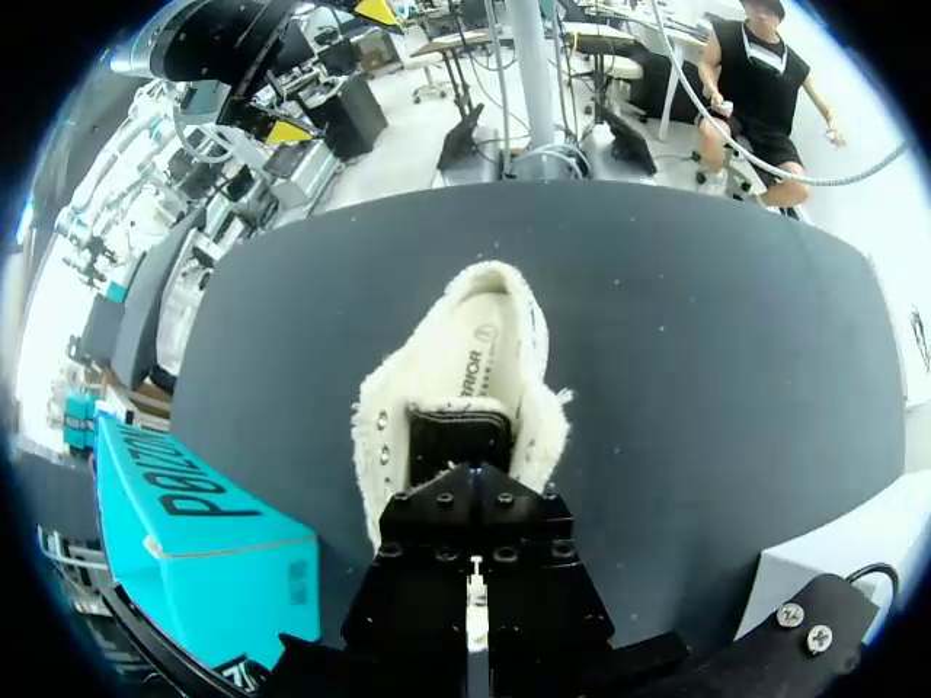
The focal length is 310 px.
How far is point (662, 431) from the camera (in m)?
0.186
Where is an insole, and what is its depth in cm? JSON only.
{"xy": [470, 359], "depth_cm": 20.6}
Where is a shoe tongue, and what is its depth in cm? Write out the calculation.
Location: (463, 429)
Endpoints: (409, 446), (510, 432)
Size in pixels = sqrt((510 - 409)**2 + (446 - 432)**2) = 102 px
Physical size ~ 5.2 cm
Distance from the camera = focal length * physical size / size in pixels = 310 * 5.2 / 102 = 15.8 cm
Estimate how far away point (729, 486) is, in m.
0.158
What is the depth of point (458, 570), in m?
0.065
